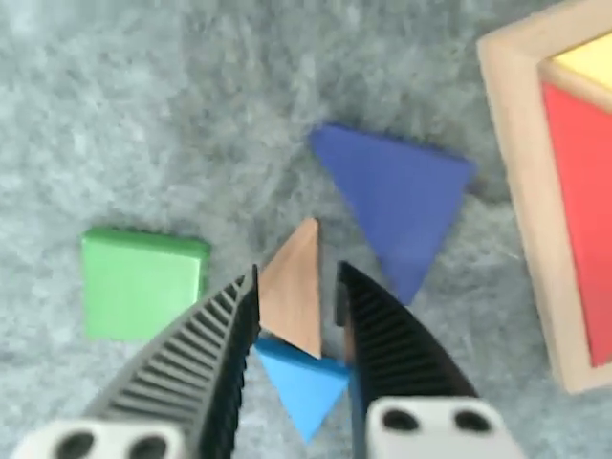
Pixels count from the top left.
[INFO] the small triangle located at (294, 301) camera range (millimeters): 125
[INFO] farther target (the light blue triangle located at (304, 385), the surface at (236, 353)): light blue triangle located at (304, 385)
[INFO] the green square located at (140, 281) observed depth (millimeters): 119
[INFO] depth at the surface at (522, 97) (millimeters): 101
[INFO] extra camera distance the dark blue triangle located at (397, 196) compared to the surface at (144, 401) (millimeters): 27
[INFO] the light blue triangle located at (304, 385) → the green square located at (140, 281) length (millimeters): 59
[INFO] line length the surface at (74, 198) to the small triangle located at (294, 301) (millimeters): 66
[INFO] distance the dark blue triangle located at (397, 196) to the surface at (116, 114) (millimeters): 72
